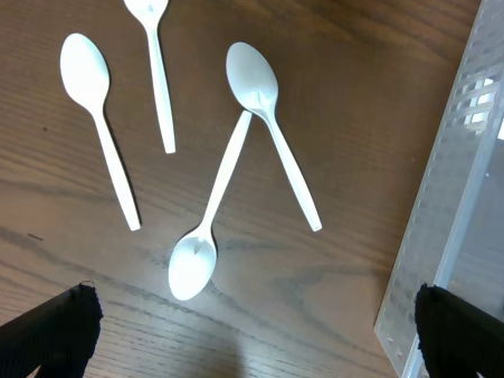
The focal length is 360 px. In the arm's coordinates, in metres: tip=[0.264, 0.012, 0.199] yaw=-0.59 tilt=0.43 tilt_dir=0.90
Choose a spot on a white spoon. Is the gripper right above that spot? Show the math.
White spoon: at (84, 68)
Where the gripper would land: (243, 210)
Error right in the image ≈ -0.130 m
Error up in the image ≈ 0.115 m
Image right, in the arm's axes = (cos(yaw), sin(yaw)) = (cos(-0.59), sin(-0.59)) = (0.831, -0.556)
Image up, in the arm's axes = (-sin(yaw), cos(yaw)) = (0.556, 0.831)
Move = error right * image right + error up * image up = -0.130 * (0.831, -0.556) + 0.115 * (0.556, 0.831) = (-0.044, 0.168) m
New position = tip + move = (0.264, 0.012) + (-0.044, 0.168) = (0.220, 0.180) m
Distance to move = sqrt((-0.044)^2 + 0.168^2) = 0.174 m
Lined up (within 0.02 m)? 0.174 >= 0.02, so no
